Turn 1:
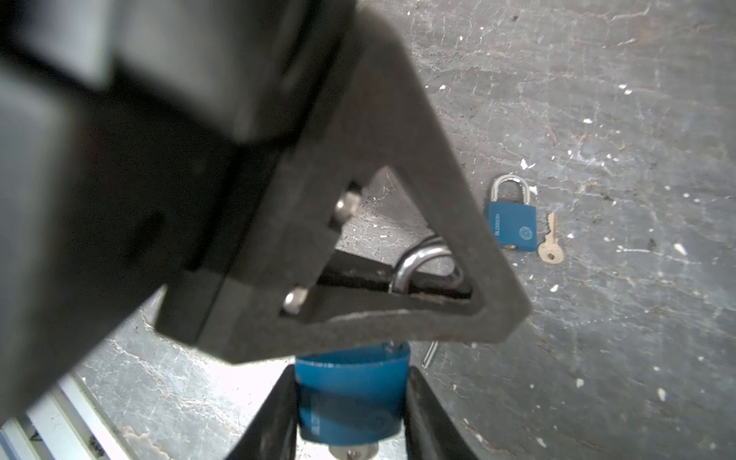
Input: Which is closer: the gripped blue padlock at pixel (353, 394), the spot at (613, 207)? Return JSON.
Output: {"answer": "gripped blue padlock at pixel (353, 394)"}
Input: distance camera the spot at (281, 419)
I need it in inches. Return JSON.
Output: {"answer_in": 2.9}
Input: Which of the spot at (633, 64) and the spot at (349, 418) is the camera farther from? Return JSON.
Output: {"answer": "spot at (633, 64)"}
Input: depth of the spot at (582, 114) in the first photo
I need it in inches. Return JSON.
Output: {"answer_in": 9.7}
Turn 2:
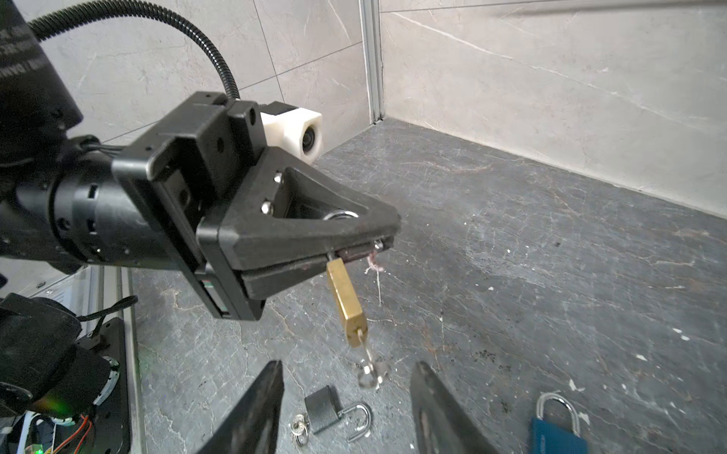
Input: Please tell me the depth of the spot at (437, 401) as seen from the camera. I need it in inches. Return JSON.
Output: {"answer_in": 2.8}
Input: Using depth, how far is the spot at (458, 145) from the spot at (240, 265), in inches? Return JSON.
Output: {"answer_in": 23.1}
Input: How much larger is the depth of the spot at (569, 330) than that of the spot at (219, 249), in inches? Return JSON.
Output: {"answer_in": 7.1}
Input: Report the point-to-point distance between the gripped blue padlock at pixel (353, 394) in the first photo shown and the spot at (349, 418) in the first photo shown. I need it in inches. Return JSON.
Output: {"answer_in": 0.3}
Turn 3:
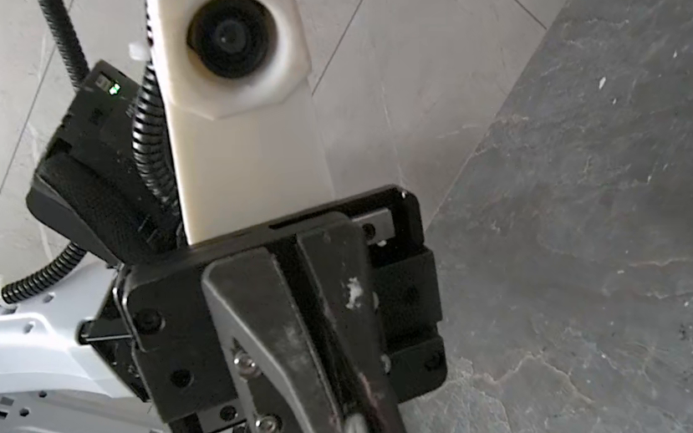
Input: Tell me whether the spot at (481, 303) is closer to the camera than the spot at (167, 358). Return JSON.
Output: {"answer": false}
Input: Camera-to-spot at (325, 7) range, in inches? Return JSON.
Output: {"answer_in": 26.6}
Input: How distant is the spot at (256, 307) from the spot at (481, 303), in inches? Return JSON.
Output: {"answer_in": 15.6}
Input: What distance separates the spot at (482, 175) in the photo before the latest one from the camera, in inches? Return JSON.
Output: {"answer_in": 19.1}
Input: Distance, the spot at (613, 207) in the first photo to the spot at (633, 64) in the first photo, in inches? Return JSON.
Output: {"answer_in": 6.1}
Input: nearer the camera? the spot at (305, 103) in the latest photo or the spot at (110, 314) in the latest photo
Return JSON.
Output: {"answer": "spot at (305, 103) in the latest photo"}
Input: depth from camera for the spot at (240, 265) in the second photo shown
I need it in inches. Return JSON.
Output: {"answer_in": 4.0}
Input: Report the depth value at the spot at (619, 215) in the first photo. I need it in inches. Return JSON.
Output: {"answer_in": 8.4}
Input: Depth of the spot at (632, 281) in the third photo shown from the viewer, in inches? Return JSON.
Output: {"answer_in": 14.4}
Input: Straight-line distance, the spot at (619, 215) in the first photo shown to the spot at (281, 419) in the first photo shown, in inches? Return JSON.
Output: {"answer_in": 11.3}
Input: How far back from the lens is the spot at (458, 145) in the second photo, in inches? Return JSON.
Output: {"answer_in": 22.5}
